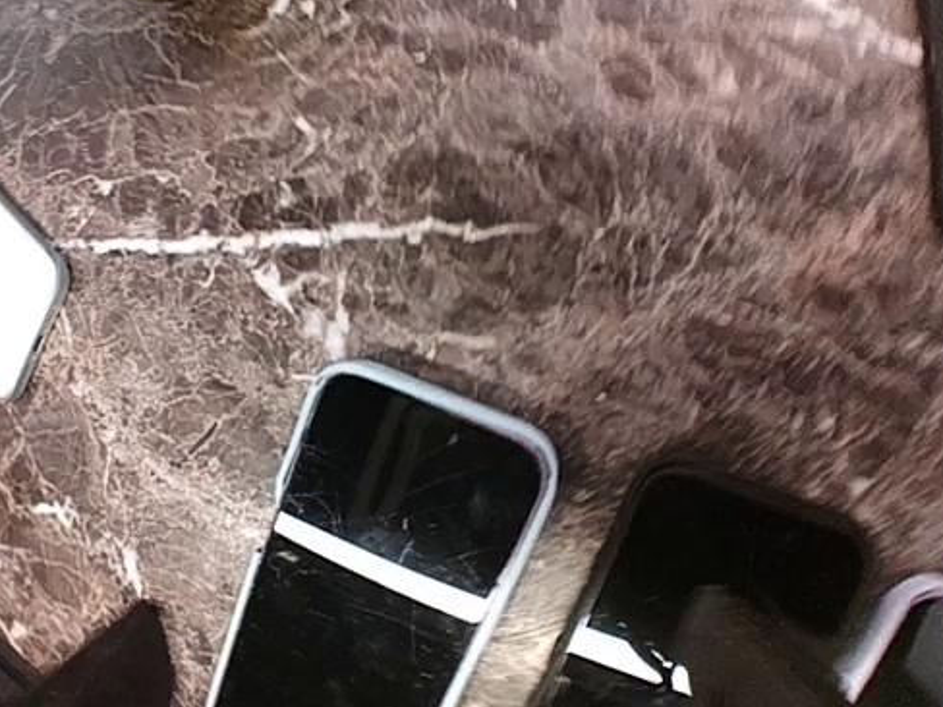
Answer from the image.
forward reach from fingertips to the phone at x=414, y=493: 7.7 centimeters
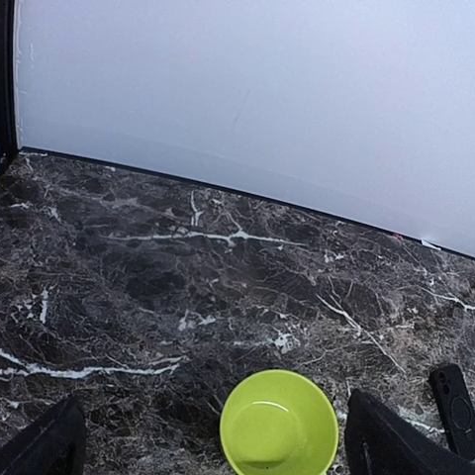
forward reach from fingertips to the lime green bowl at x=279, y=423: 13.2 centimeters
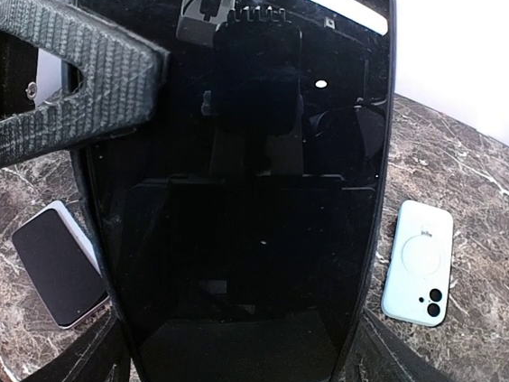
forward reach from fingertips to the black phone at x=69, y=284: 13.4 centimeters
